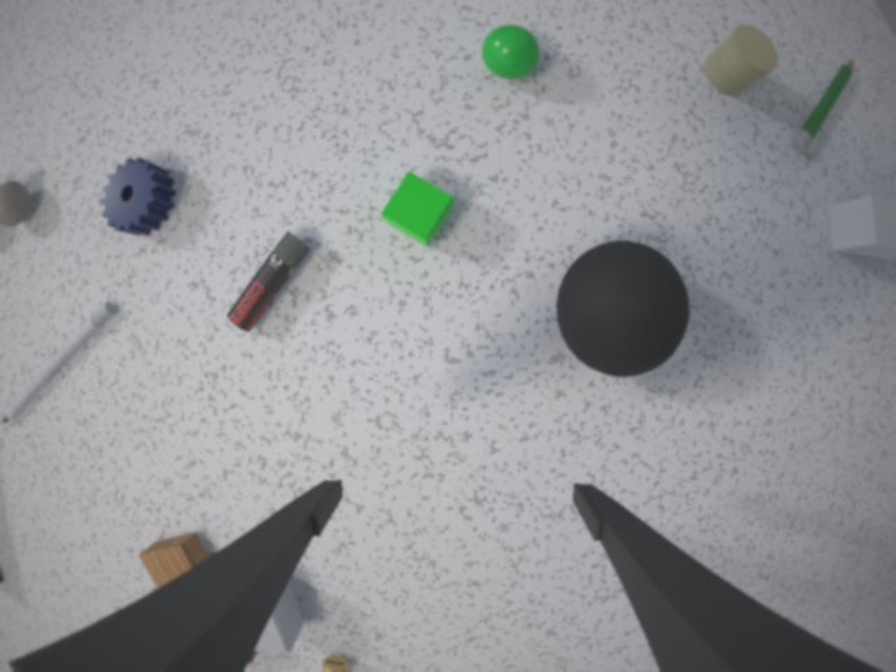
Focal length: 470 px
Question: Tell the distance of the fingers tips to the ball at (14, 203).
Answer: approx. 30.7 centimetres

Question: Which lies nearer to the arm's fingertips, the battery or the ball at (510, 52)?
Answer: the battery

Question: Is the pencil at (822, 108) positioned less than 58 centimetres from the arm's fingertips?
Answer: yes

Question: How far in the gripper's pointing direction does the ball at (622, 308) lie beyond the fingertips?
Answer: approx. 2.0 centimetres

